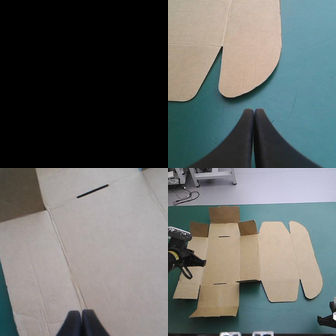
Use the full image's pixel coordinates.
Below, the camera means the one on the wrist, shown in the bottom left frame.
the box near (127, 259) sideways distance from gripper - Right by 7.5 cm
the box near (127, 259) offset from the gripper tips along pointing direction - 23.0 cm
